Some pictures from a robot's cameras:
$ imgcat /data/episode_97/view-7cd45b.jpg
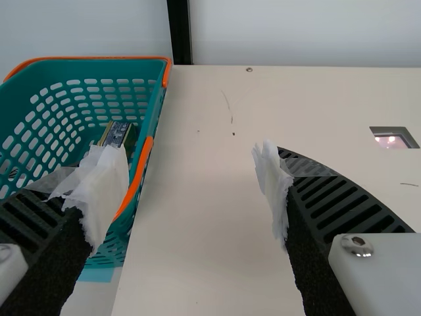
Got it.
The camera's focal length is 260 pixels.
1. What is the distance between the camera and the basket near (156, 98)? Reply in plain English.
15.4 inches or so.
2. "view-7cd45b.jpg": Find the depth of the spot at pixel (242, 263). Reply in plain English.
It's roughly 11.6 inches from the lens.
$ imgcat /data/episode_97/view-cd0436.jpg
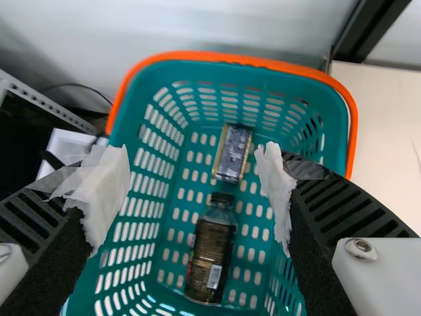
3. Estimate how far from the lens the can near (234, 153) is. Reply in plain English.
Around 16.9 inches.
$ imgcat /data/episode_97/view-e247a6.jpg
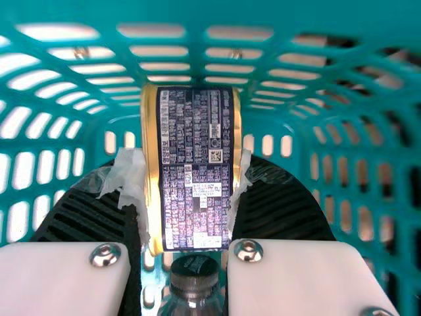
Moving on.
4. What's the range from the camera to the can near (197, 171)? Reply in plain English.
The depth is 4.9 inches.
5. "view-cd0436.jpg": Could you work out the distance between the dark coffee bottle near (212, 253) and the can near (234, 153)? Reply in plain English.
I'd say 6.3 inches.
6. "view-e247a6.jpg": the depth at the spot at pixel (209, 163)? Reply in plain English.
Its depth is about 4.8 inches.
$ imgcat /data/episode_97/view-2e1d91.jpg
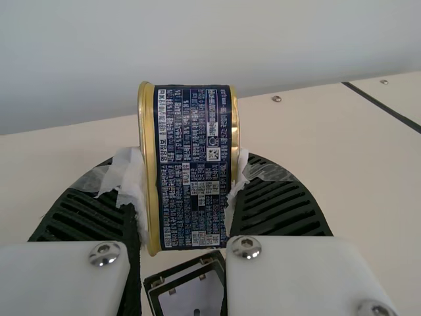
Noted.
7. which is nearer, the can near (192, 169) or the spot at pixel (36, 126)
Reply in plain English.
That would be the can near (192, 169).
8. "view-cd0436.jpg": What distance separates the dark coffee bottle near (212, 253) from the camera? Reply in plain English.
The depth is 15.1 inches.
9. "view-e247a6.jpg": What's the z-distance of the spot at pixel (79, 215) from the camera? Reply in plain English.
Roughly 3.4 inches.
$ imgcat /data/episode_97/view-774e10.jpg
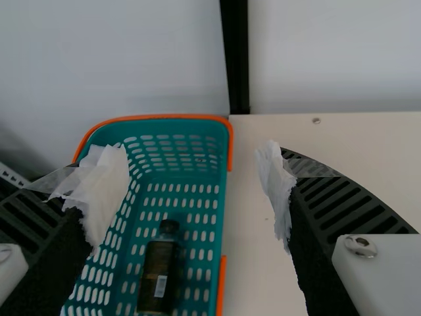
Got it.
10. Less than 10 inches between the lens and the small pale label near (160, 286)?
no
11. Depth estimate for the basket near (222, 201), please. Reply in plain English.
Somewhere near 14.3 inches.
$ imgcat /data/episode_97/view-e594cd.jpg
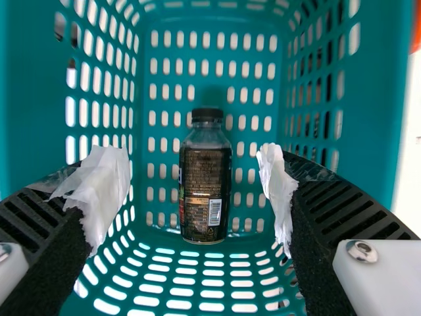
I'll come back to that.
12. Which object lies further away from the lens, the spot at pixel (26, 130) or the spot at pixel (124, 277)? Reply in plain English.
The spot at pixel (124, 277) is farther.
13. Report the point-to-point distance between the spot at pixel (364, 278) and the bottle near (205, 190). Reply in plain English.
I get 9.6 inches.
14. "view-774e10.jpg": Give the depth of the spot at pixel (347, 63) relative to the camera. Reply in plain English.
18.4 inches.
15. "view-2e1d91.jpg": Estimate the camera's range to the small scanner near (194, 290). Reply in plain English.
The depth is 7.4 inches.
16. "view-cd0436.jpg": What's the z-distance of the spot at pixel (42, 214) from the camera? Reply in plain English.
The camera is 3.5 inches from the spot at pixel (42, 214).
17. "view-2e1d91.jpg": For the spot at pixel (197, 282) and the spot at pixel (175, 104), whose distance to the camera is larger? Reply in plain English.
The spot at pixel (197, 282) is the more distant one.
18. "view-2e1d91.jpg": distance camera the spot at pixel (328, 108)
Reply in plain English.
It's roughly 15.4 inches from the lens.
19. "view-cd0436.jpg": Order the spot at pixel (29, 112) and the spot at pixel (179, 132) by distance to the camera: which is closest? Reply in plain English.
Looks like the spot at pixel (179, 132).
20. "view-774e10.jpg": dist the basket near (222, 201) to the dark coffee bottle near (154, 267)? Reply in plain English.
About 7.9 inches.
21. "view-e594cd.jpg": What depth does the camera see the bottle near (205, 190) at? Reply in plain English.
About 11.8 inches.
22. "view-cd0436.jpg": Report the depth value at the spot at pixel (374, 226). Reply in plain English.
Roughly 3.1 inches from the viewpoint.
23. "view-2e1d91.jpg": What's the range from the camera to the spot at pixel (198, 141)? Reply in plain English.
That's 4.6 inches.
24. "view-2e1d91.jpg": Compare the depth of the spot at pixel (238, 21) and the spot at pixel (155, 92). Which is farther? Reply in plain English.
I think the spot at pixel (238, 21).
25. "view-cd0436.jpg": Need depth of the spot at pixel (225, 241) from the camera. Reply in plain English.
15.2 inches from the camera.
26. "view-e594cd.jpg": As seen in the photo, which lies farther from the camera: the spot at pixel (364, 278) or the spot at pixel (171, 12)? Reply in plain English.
The spot at pixel (171, 12) lies farther out.
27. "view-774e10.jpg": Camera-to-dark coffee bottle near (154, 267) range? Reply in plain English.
The camera is 17.9 inches from the dark coffee bottle near (154, 267).
